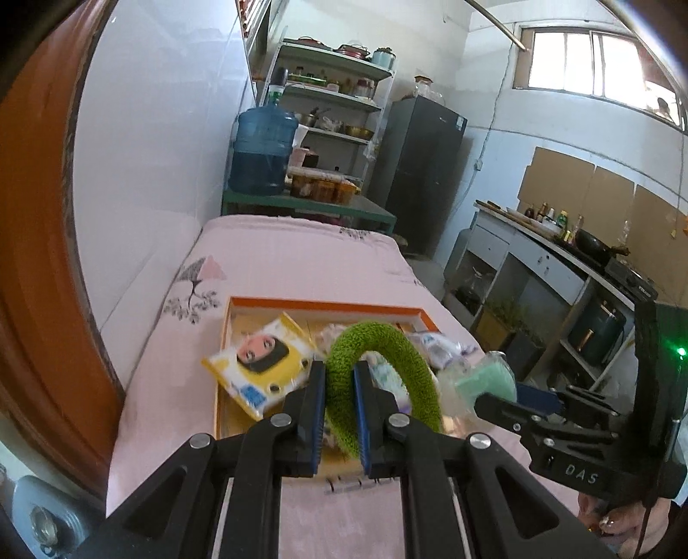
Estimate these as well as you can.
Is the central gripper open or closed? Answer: Slightly open
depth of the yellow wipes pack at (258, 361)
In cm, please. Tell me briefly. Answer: Maybe 23.5cm.
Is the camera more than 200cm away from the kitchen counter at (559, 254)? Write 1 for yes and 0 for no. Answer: 0
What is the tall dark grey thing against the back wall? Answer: It is a refrigerator.
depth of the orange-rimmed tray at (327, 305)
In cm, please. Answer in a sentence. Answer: I'd say 37.2cm.
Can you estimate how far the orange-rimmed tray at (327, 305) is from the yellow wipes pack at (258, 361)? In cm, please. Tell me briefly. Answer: Straight line: 15.7cm.
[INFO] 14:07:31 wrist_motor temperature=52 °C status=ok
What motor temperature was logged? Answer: The logged wrist motor temperature was 52 °C.
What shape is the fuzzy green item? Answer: A curved arch or loop
